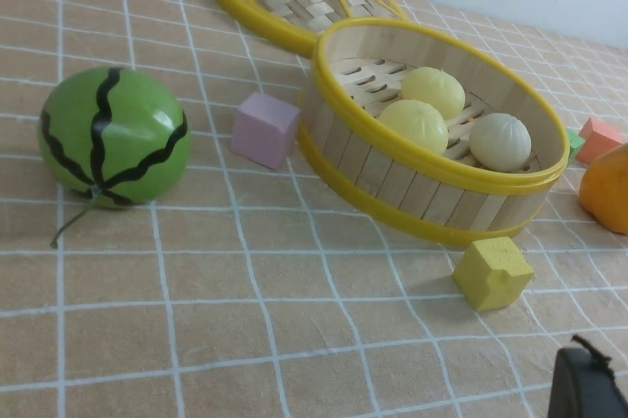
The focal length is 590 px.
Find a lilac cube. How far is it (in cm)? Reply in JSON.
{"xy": [266, 116], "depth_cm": 40.6}
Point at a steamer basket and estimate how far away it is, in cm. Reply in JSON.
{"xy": [452, 202], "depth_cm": 41.5}
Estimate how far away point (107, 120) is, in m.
0.300
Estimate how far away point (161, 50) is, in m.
0.481
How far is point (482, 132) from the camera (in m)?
0.474
